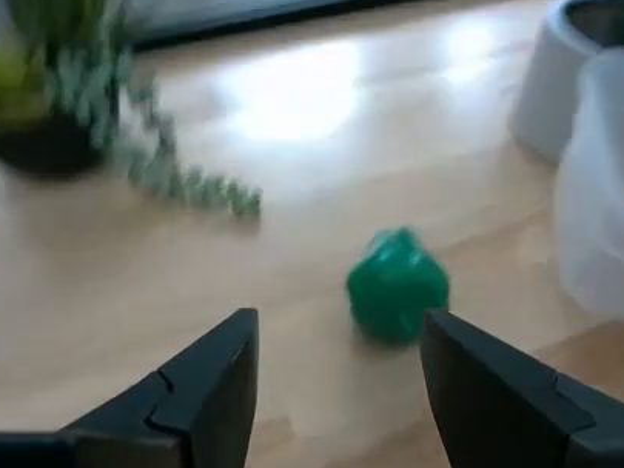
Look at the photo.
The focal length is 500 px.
Judging from the image, how far is the surface at 230,217 from the surface at 447,379?
Answer: 22.2 centimetres
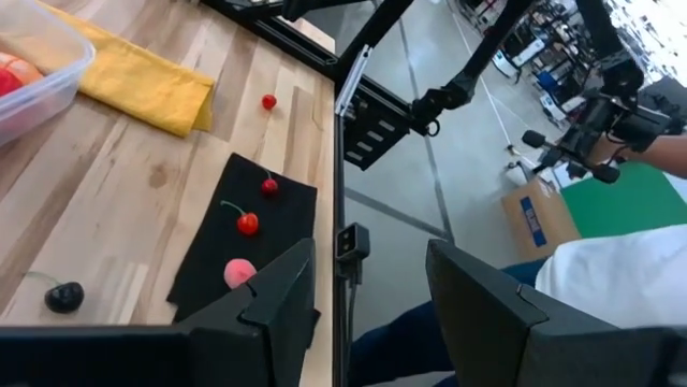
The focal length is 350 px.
Judging from the image, how far is the surface at 82,130 from the surface at 218,306?
Answer: 43.2 centimetres
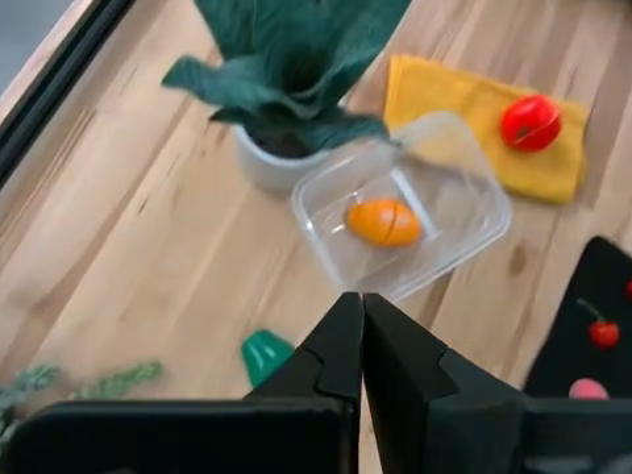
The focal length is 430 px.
Judging from the image, how far is the surface at 453,87 from the surface at 9,260?
Answer: 46.3 centimetres
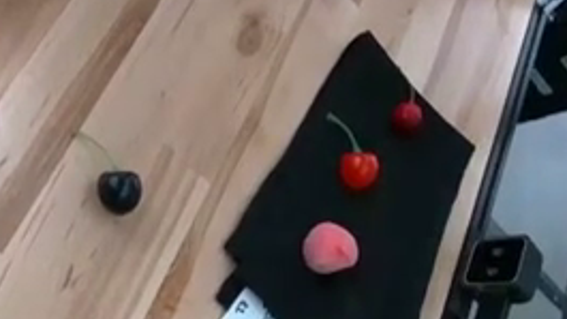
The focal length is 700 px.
Judging from the image, how far is the surface at 268,234 from the surface at 471,82?
Answer: 29.2 centimetres
